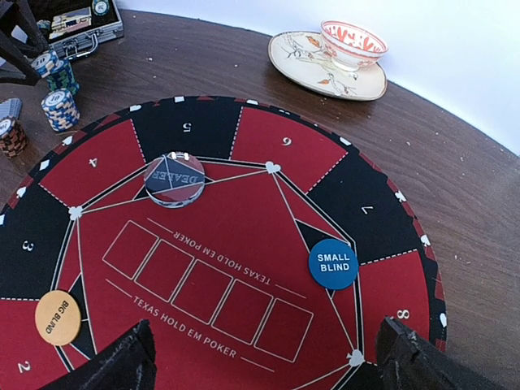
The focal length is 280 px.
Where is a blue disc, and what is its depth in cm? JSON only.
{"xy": [333, 263], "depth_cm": 23.7}
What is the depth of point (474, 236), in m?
0.286
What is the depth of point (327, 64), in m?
0.412
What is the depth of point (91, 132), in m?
0.281
